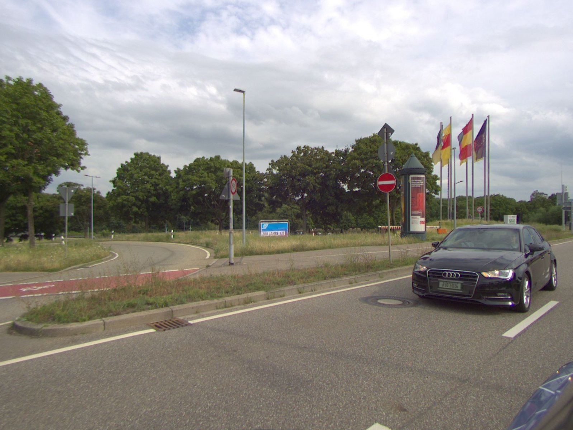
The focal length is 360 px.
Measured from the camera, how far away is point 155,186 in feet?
173

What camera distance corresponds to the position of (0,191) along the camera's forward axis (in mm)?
26815

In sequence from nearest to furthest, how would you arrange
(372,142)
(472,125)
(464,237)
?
1. (464,237)
2. (372,142)
3. (472,125)

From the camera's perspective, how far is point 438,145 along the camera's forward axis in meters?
71.6

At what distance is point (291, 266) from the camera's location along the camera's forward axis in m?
10.5

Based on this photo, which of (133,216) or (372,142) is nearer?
(372,142)

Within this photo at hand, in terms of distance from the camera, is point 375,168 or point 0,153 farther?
point 375,168

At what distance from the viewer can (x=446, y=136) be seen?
69.0 m

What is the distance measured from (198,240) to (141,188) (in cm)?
2783

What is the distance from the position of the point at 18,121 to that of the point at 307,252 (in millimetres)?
21617

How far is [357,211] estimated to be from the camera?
51422 millimetres

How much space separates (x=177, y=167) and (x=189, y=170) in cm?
264

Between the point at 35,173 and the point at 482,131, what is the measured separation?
2769 inches

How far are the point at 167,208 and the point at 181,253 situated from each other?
35.9 m

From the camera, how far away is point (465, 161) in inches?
2916

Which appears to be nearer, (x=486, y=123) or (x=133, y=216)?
(x=133, y=216)

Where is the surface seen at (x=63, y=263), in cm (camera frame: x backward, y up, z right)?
(-1473, -199, -958)

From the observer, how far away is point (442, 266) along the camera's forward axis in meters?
6.33

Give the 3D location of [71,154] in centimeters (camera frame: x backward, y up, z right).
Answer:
(-2602, 437, -1634)

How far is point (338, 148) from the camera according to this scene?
4969 centimetres

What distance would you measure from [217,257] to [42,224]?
63.4 meters

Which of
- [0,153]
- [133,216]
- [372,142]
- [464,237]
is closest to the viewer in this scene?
[464,237]

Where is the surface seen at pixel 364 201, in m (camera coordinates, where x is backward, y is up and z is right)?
(-52.79, 1.95, 11.35)
